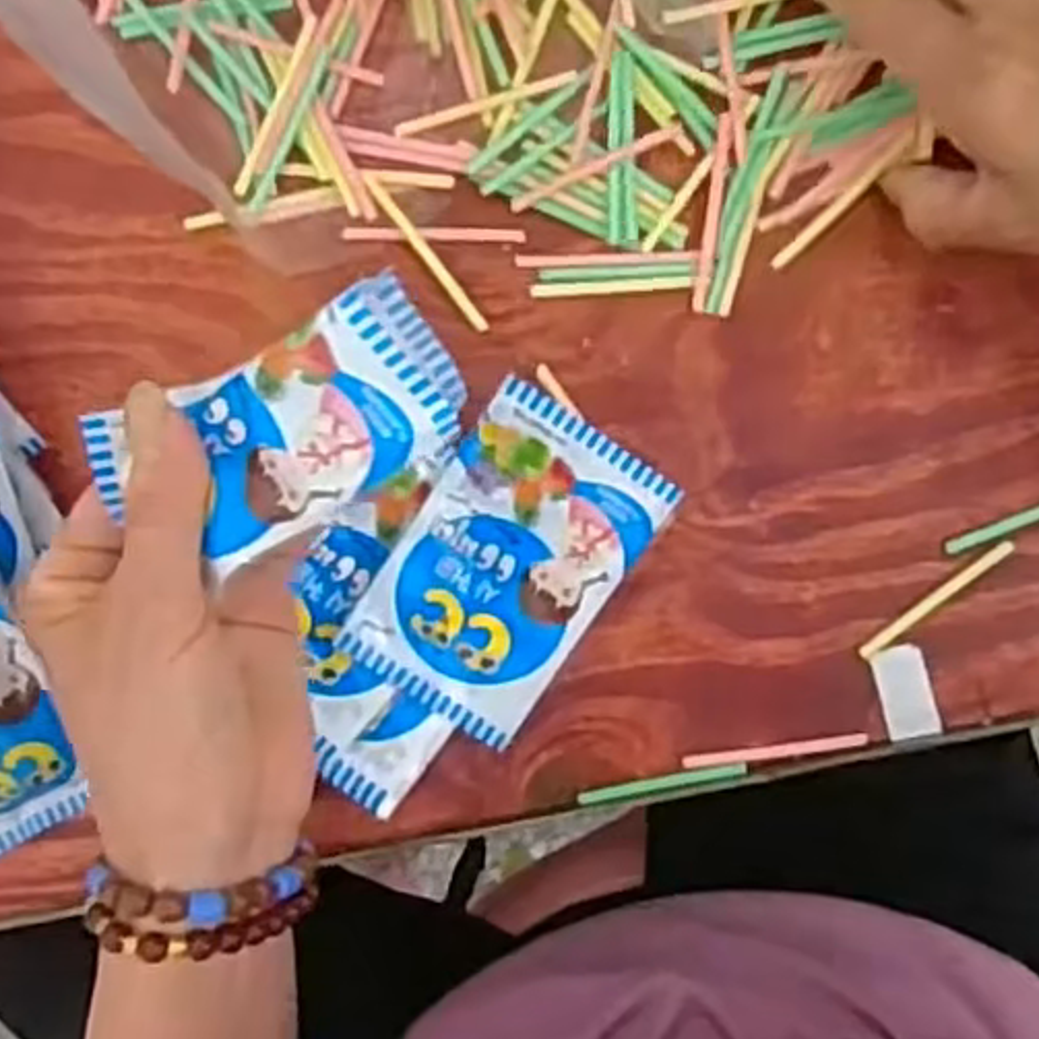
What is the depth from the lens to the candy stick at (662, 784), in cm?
43.4
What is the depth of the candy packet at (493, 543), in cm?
41.5
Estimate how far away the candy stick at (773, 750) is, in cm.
43.3
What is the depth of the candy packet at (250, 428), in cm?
32.9
